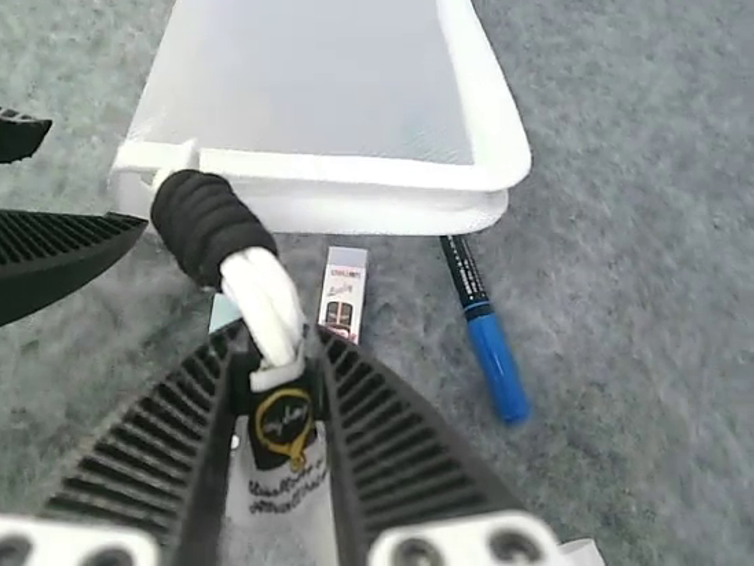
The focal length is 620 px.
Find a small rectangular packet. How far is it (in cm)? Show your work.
Position in the image: (344, 295)
Endpoints: (321, 292), (363, 296)
Apparent span = sqrt((363 - 321)**2 + (296 - 292)**2) = 42 px
Physical span ~ 1.6 cm
Distance = focal length * physical span / apparent span = 620 * 1.6 / 42 = 23.6 cm
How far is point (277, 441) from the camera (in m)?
0.12
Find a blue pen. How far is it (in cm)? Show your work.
Position in the image: (486, 333)
Endpoints: (468, 334), (499, 323)
Apparent span = sqrt((499 - 468)**2 + (334 - 323)**2) = 33 px
Physical span ~ 1.3 cm
Distance = focal length * physical span / apparent span = 620 * 1.3 / 33 = 24.4 cm
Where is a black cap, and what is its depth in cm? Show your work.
Position in the image: (204, 221)
Endpoints: (171, 251), (241, 202)
Apparent span = sqrt((241 - 171)**2 + (251 - 202)**2) = 85 px
Physical span ~ 1.7 cm
Distance = focal length * physical span / apparent span = 620 * 1.7 / 85 = 12.4 cm
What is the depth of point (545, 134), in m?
0.29
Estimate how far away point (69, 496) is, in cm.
8.1
